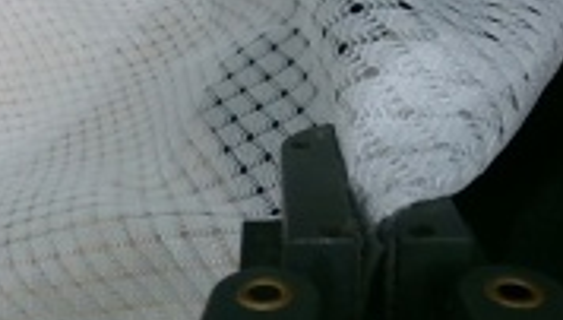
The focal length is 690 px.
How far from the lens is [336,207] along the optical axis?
0.085 metres

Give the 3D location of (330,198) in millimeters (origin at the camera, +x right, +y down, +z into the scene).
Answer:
(6, 5, 88)

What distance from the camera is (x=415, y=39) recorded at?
132 mm

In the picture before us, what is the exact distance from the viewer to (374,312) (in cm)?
8.5

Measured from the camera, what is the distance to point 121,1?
0.295 m

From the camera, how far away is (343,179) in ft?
0.305

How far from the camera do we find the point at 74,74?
11.05 inches

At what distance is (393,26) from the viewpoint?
0.135 metres

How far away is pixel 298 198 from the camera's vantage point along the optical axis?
3.45 inches

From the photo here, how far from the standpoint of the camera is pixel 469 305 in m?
0.068
